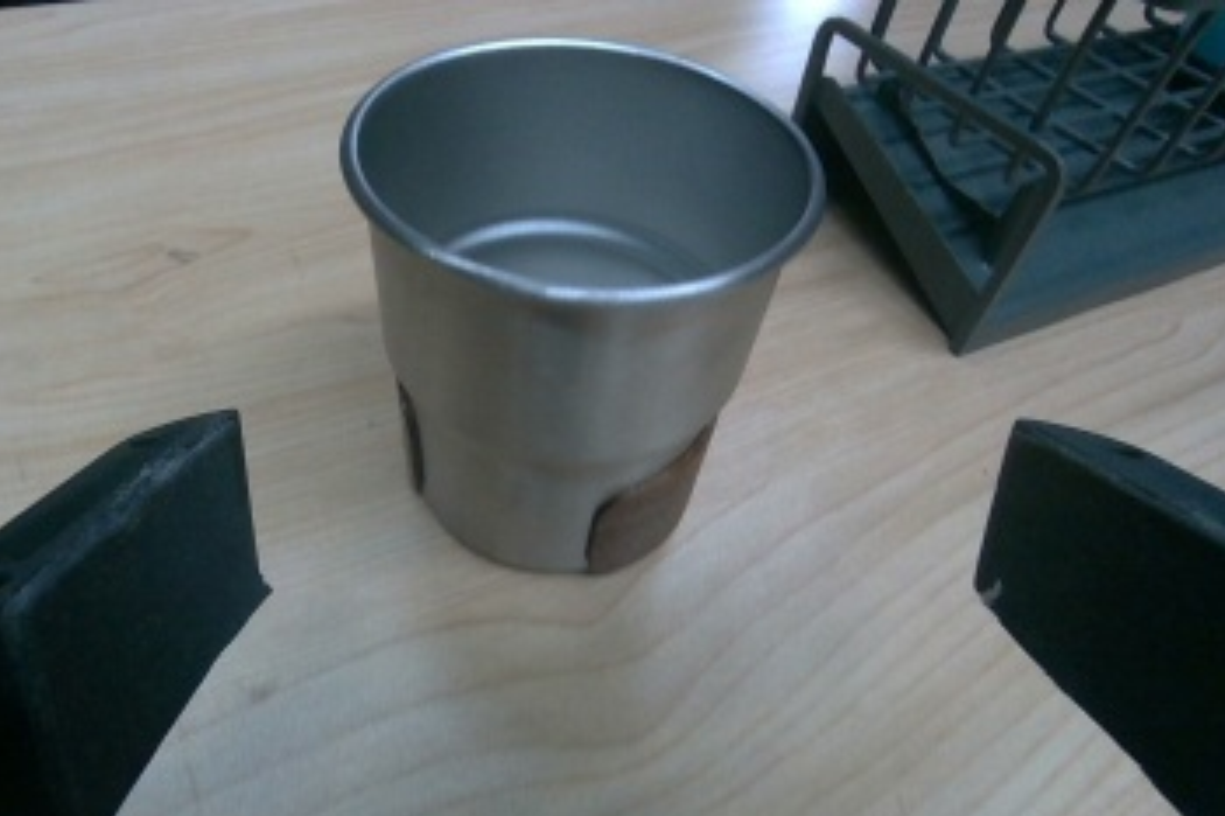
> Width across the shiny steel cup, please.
3 inches
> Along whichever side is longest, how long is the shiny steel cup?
4 inches
